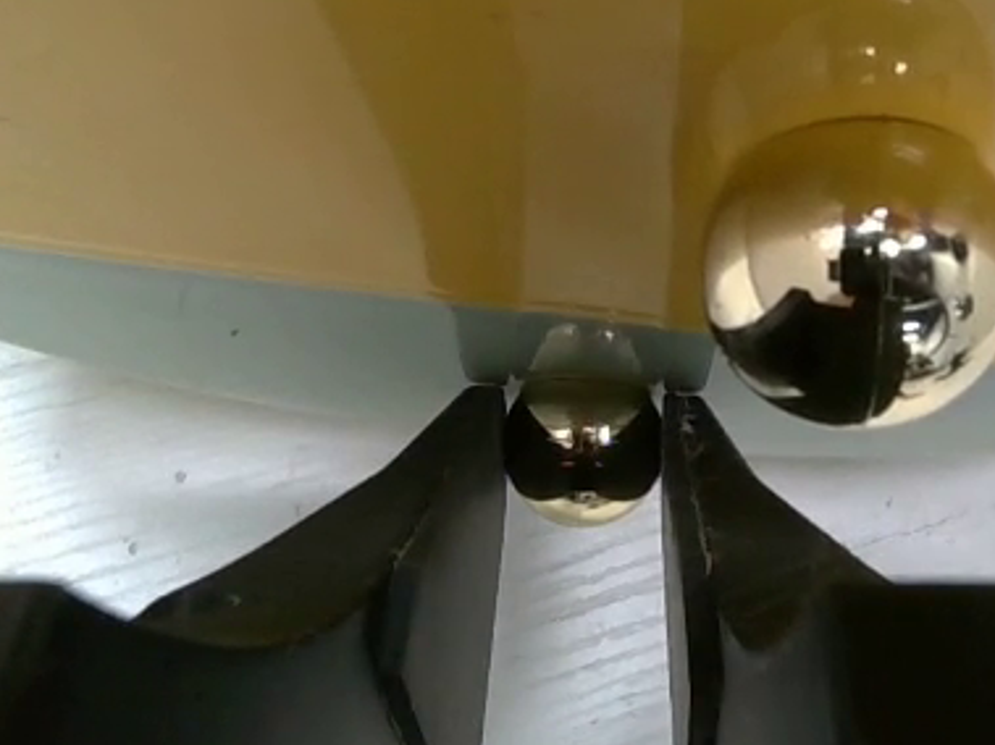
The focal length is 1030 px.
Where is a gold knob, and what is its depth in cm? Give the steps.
Pixel: (859, 245)
Endpoints: (861, 119), (861, 426)
Span in pixels = 426 − 119 = 307 px
Real span ≈ 2.2 cm
Depth = focal length × real span / span in pixels = 1030 × 2.2 / 307 = 7.4 cm
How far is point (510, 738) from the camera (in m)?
0.185
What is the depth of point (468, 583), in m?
0.108
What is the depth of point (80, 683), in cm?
4.0
